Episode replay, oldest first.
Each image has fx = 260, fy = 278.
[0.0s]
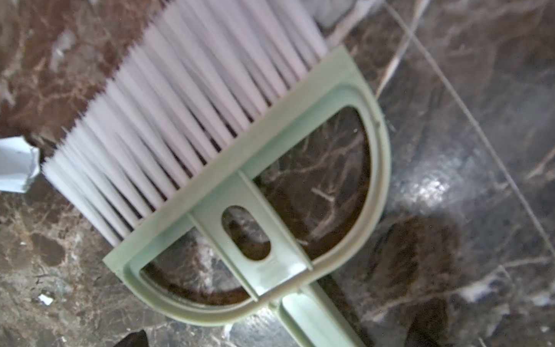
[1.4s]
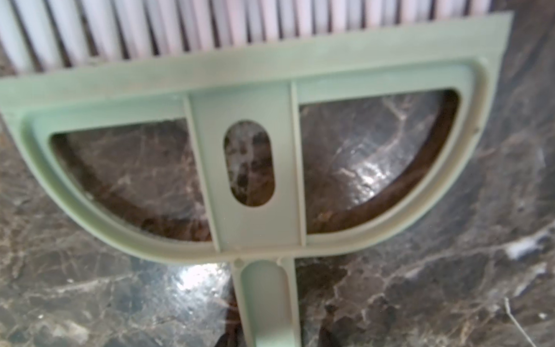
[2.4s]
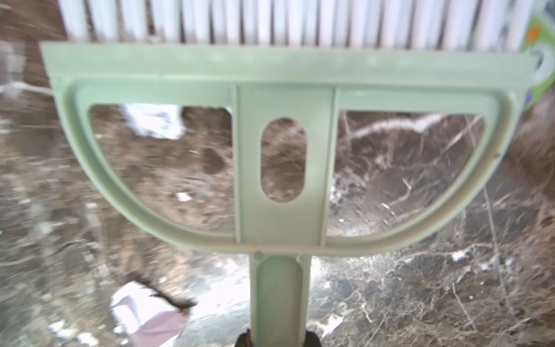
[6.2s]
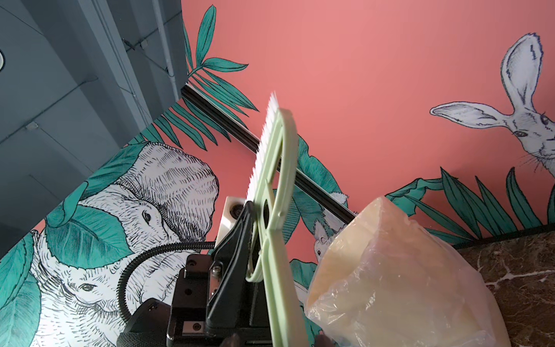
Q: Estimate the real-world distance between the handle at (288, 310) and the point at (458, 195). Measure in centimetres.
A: 63.1
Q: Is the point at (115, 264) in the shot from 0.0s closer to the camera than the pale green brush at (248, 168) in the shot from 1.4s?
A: no
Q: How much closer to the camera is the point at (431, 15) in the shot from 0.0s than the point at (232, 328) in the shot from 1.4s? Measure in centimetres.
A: 2.1
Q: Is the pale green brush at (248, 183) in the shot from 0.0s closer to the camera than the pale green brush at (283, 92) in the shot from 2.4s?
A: no
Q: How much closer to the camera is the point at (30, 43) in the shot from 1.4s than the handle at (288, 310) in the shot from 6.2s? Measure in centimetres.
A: 3.2
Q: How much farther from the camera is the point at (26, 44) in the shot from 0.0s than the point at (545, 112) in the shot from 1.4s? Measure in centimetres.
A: 2.5
